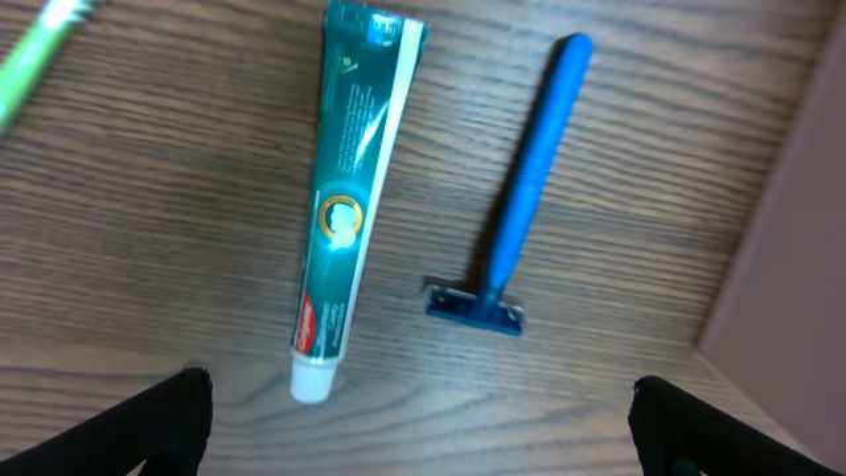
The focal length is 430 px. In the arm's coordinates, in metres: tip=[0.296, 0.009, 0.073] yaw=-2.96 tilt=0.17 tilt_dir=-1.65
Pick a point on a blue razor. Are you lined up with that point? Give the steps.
Blue razor: pixel (480, 310)
Going straight down, the gripper lands at: (413, 262)
Offset right in the picture: about 0.025 m
Offset up in the picture: about -0.014 m
Picture right, in the arm's axes = (cos(yaw), sin(yaw)) = (cos(-2.96), sin(-2.96)) = (-0.984, -0.181)
Picture up, in the arm's axes = (-sin(yaw), cos(yaw)) = (0.181, -0.984)
Move = offset right * picture right + offset up * picture up = 0.025 * (-0.984, -0.181) + (-0.014) * (0.181, -0.984) = (-0.027, 0.009) m
Goal = tip + move = (0.296, 0.009) + (-0.027, 0.009) = (0.269, 0.018) m
Distance to move = sqrt((-0.027)^2 + 0.009^2) = 0.028 m
Lined up (within 0.02 m)? 0.028 >= 0.02, so no
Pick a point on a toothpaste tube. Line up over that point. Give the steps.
Toothpaste tube: pixel (374, 40)
Going straight down, the gripper lands at: (413, 262)
Offset right in the picture: about -0.013 m
Offset up in the picture: about 0.082 m
Picture right, in the arm's axes = (cos(yaw), sin(yaw)) = (cos(-2.96), sin(-2.96)) = (-0.984, -0.181)
Picture up, in the arm's axes = (-sin(yaw), cos(yaw)) = (0.181, -0.984)
Move = offset right * picture right + offset up * picture up = -0.013 * (-0.984, -0.181) + 0.082 * (0.181, -0.984) = (0.028, -0.078) m
Goal = tip + move = (0.296, 0.009) + (0.028, -0.078) = (0.324, -0.069) m
Distance to move = sqrt(0.028^2 + (-0.078)^2) = 0.083 m
Lined up before the move (within 0.02 m)? 0.083 >= 0.02, so no
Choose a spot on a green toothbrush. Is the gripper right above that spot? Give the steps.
Green toothbrush: pixel (24, 66)
Going straight down, the gripper lands at: (413, 262)
Offset right in the picture: about -0.128 m
Offset up in the picture: about 0.072 m
Picture right, in the arm's axes = (cos(yaw), sin(yaw)) = (cos(-2.96), sin(-2.96)) = (-0.984, -0.181)
Picture up, in the arm's axes = (-sin(yaw), cos(yaw)) = (0.181, -0.984)
Move = offset right * picture right + offset up * picture up = -0.128 * (-0.984, -0.181) + 0.072 * (0.181, -0.984) = (0.139, -0.048) m
Goal = tip + move = (0.296, 0.009) + (0.139, -0.048) = (0.435, -0.039) m
Distance to move = sqrt(0.139^2 + (-0.048)^2) = 0.147 m
Lined up (within 0.02 m)? 0.147 >= 0.02, so no
